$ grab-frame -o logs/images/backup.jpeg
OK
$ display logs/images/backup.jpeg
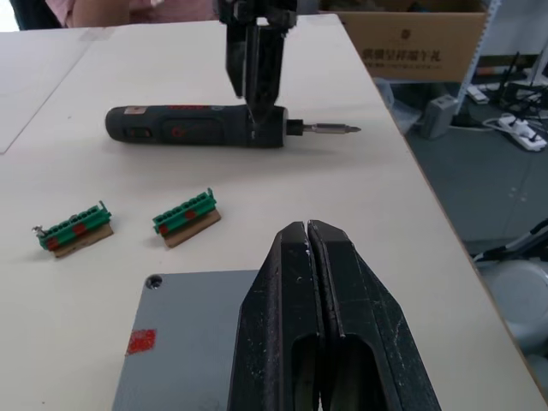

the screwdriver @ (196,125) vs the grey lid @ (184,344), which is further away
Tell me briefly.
It's the screwdriver.
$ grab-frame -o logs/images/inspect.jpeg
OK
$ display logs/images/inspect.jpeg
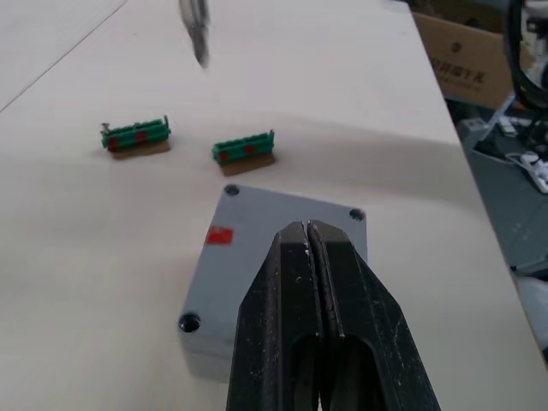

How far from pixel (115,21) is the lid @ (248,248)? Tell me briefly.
About 38.6 centimetres, straight-line.
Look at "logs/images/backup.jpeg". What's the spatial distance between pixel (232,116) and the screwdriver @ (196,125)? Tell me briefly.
Approximately 3.4 centimetres.
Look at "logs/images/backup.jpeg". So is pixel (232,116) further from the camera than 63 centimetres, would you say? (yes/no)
No.
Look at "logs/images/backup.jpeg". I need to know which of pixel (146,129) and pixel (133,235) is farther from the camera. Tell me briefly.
Pixel (146,129) is further.
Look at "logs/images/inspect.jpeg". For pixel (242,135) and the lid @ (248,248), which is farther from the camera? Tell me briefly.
My answer is pixel (242,135).
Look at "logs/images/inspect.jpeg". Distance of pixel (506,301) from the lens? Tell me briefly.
Around 21.9 centimetres.
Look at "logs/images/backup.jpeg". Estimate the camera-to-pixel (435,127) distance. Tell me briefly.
Estimated at 124.5 centimetres.
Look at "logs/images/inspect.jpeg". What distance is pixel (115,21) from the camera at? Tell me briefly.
Its depth is about 39.7 centimetres.
